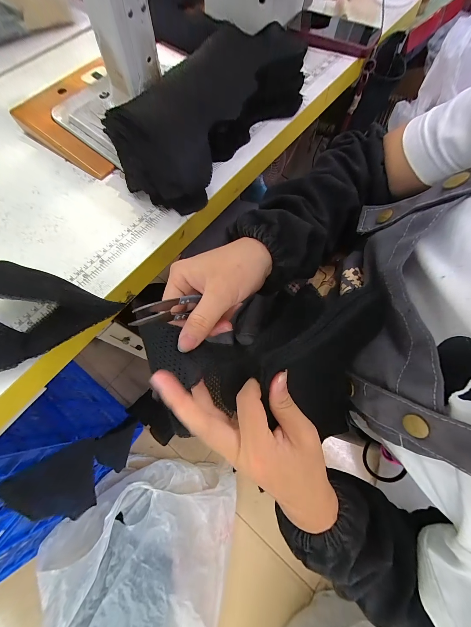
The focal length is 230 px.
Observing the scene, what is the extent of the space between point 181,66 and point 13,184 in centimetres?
28.9

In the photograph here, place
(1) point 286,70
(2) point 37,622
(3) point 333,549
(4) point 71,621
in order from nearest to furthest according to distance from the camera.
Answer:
(3) point 333,549 → (1) point 286,70 → (4) point 71,621 → (2) point 37,622

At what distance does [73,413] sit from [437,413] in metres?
0.79

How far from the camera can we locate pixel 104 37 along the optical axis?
0.28 meters

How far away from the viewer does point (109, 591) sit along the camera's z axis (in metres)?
0.65

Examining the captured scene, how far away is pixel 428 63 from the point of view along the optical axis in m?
0.78

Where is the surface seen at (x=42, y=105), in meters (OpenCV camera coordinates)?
(-0.296, -0.320, 0.357)

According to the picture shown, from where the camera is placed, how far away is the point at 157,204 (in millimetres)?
312

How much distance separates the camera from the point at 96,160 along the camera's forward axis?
340 millimetres

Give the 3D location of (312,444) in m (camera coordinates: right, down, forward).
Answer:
(0.057, 0.097, 0.173)

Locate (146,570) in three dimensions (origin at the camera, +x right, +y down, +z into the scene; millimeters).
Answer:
(-251, 725, 656)

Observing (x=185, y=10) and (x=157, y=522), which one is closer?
(x=185, y=10)

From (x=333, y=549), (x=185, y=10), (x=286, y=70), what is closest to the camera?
(x=333, y=549)

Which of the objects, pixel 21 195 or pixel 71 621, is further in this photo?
pixel 71 621

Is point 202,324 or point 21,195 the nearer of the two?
point 202,324

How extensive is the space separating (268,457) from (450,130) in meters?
0.29

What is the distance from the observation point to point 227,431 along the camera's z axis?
169mm

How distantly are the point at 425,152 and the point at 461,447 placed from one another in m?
0.24

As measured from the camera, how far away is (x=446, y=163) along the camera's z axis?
196 mm

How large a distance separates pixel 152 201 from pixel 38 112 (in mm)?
248

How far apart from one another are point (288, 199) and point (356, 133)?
13.2 centimetres

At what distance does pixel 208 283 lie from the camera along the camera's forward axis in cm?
18.1

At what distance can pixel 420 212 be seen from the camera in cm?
19.0
